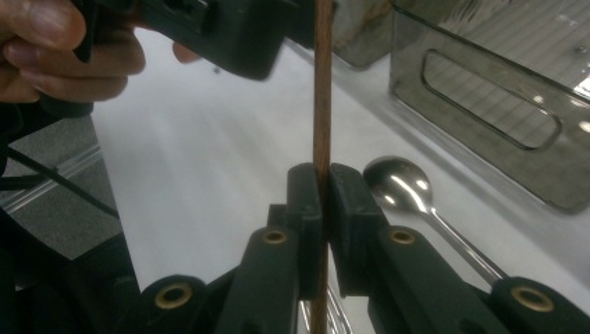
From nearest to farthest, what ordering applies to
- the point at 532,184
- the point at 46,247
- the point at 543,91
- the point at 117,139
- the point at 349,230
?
the point at 349,230 < the point at 543,91 < the point at 532,184 < the point at 117,139 < the point at 46,247

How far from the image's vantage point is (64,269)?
0.317 meters

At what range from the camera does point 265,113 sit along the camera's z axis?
10.57 inches

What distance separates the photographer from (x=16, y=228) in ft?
1.184

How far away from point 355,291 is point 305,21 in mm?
116

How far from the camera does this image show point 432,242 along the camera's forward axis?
18.4 centimetres

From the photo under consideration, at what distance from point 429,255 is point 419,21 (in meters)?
0.163

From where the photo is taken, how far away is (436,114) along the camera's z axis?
0.217 meters

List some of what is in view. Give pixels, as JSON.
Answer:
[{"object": "chopstick", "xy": [320, 84]}]

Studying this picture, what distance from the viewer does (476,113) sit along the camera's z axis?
222 mm

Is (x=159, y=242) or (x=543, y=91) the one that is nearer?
(x=543, y=91)

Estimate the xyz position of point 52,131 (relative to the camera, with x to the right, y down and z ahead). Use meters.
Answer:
(-1.103, -0.162, 1.365)

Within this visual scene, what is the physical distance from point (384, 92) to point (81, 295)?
1.069 ft

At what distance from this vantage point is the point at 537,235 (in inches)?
6.86

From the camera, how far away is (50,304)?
279mm

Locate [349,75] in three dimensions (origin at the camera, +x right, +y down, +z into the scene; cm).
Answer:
(5.0, -8.2, 27.3)

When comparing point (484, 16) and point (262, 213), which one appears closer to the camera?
point (262, 213)

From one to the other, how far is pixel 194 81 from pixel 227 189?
143mm
